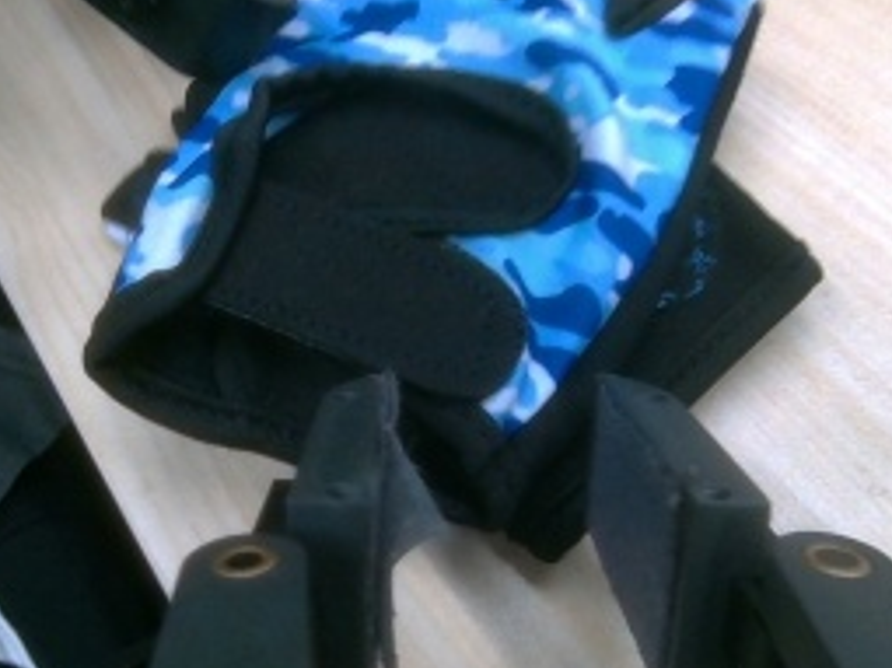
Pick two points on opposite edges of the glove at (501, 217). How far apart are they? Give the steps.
True span ≈ 9.6 cm
Edge pixels: (206, 114), (777, 314)
Apparent span = √((777 - 206)² + (314 - 114)²) = 605 px
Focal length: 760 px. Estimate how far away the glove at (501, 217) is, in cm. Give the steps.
Depth = focal length × true span / apparent span = 760 × 9.6 / 605 = 12.1 cm
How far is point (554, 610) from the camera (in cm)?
11.5
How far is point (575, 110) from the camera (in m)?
0.127
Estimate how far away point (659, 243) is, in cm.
11.7
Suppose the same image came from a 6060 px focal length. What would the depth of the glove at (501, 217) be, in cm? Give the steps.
Depth = focal length × true span / apparent span = 6060 × 9.6 / 605 = 96.2 cm
